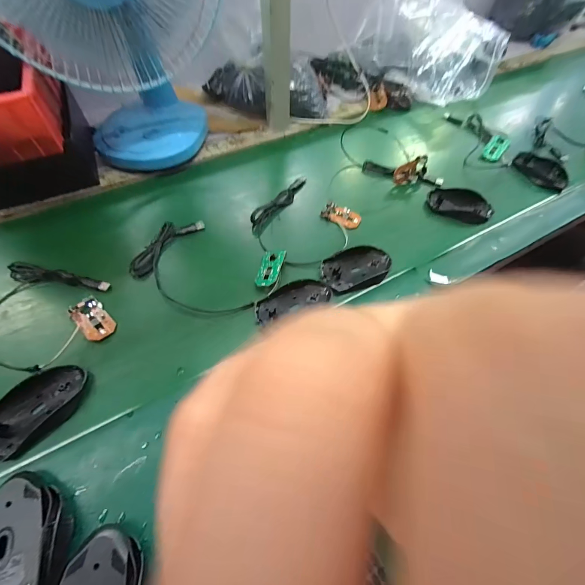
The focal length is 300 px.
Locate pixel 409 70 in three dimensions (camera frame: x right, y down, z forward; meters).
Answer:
(0.290, -0.550, 0.734)

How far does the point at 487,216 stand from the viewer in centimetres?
53.3

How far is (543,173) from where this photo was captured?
0.601 meters

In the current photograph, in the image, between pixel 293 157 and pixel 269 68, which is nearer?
pixel 269 68

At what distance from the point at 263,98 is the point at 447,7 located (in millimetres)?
714

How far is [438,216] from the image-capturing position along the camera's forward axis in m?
0.545

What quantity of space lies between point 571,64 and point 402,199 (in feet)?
4.132

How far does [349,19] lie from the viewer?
774 millimetres

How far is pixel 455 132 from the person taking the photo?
0.702 m

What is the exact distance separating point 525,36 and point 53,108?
138.7cm

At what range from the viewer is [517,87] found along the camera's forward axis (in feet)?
3.925

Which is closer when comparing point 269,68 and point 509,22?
point 269,68

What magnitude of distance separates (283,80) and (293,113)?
0.260 ft

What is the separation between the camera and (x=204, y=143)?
612mm

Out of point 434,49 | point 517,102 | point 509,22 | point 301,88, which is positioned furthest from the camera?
point 517,102

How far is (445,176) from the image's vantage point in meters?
0.625

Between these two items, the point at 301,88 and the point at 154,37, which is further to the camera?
the point at 301,88

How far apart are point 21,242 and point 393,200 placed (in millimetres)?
676

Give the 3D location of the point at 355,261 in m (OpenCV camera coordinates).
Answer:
(0.101, -0.049, 0.474)

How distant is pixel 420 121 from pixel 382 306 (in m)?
0.558

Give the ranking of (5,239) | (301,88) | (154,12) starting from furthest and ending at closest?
(301,88)
(5,239)
(154,12)

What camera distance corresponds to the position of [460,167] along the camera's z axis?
0.626m

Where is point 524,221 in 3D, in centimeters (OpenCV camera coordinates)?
(40.0, -12.1, 50.9)
